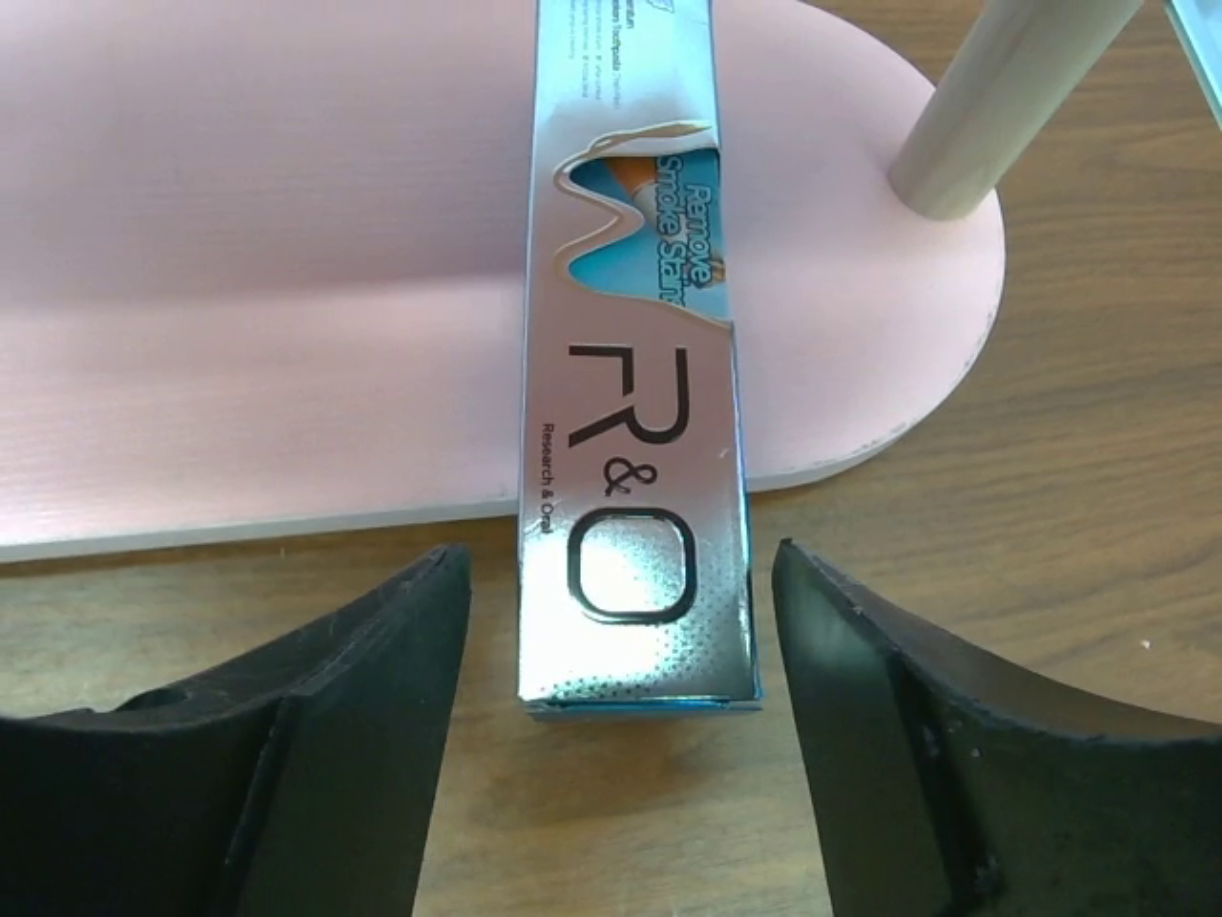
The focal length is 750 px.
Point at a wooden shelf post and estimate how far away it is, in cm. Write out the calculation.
Pixel: (991, 94)
Opposite edges: (959, 52), (1045, 121)
Size in the image = √((1045 − 959)² + (121 − 52)²) = 110 px
Actual size ≈ 2.9 cm
Distance = focal length × actual size ÷ size in the image = 750 × 2.9 ÷ 110 = 19.8 cm
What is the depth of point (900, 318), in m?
0.22
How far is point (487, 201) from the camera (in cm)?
22.0
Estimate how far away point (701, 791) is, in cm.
20.1
